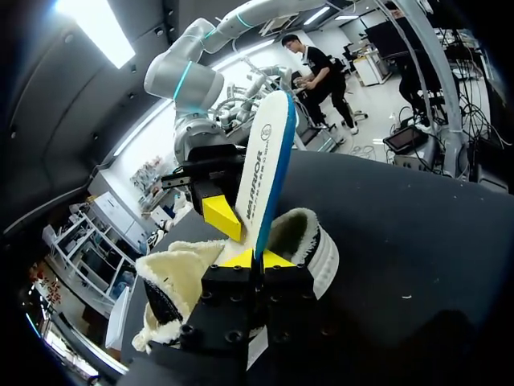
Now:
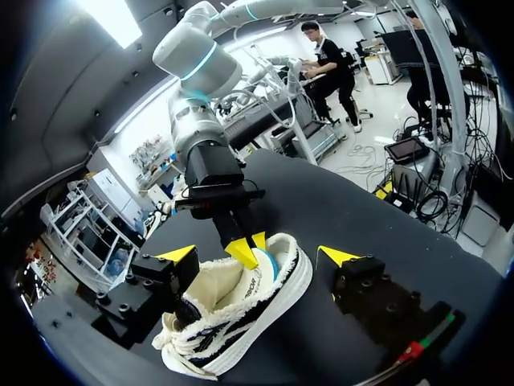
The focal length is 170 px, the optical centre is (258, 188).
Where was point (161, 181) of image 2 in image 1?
[163, 202]
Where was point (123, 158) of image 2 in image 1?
[124, 181]
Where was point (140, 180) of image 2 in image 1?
[142, 202]
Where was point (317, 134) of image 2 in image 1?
[315, 140]
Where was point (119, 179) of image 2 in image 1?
[121, 202]
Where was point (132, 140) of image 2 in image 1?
[132, 162]
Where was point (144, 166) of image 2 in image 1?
[146, 189]
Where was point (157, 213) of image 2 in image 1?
[160, 231]
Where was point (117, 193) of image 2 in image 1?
[120, 216]
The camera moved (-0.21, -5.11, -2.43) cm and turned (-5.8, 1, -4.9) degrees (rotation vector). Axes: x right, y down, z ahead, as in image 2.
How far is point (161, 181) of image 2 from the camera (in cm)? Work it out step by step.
Match in image 1: (163, 202)
Lens distortion: too large to triangulate
Estimated depth ≈ 396.8 cm
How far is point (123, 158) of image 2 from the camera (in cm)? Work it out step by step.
Match in image 1: (124, 181)
Lens distortion: too large to triangulate
Estimated depth ≈ 357.9 cm
